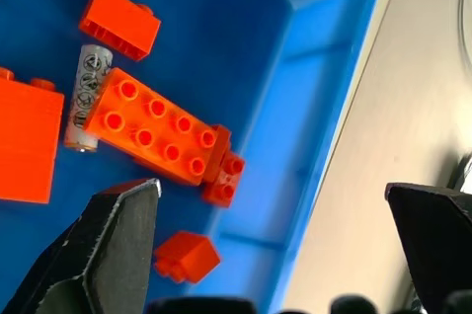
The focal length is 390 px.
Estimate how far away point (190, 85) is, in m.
0.206
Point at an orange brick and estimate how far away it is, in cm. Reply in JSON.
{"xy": [131, 117], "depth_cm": 16.1}
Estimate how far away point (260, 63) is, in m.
0.227
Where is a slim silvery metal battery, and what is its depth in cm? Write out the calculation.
Pixel: (95, 60)
Endpoints: (79, 150), (97, 46)
Size in the image = √((97 - 79)² + (150 - 46)²) = 106 px
Real size ≈ 4.3 cm
Distance = focal length × real size / size in the image = 390 × 4.3 / 106 = 15.8 cm
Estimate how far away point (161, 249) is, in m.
0.181
